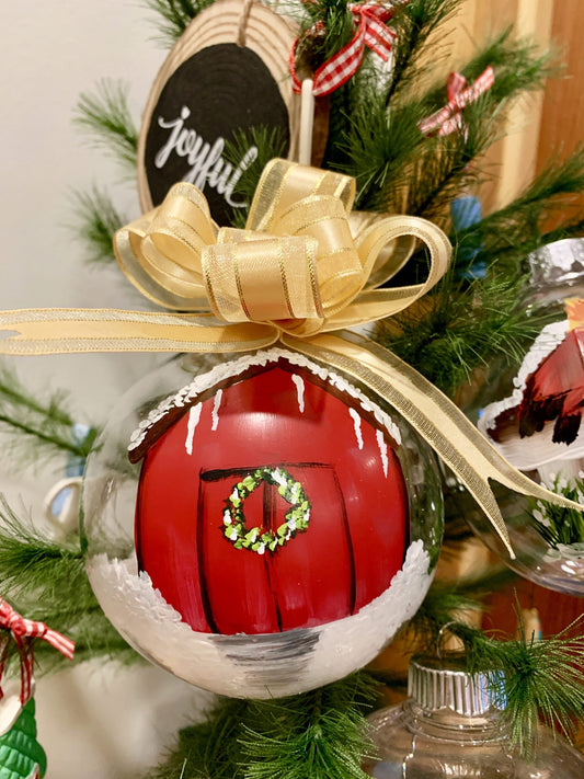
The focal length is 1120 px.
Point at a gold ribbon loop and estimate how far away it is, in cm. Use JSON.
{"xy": [278, 265], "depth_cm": 25.4}
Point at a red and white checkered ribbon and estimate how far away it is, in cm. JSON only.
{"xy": [457, 102], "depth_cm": 32.8}
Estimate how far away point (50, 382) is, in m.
0.409
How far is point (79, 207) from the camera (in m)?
0.408
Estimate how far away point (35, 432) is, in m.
0.369
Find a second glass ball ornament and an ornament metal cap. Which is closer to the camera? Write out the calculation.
Second glass ball ornament: pixel (259, 522), depth ≈ 25.1 cm
Ornament metal cap: pixel (449, 687), depth ≈ 30.0 cm
Comparison: 25.1 < 30.0
Answer: second glass ball ornament
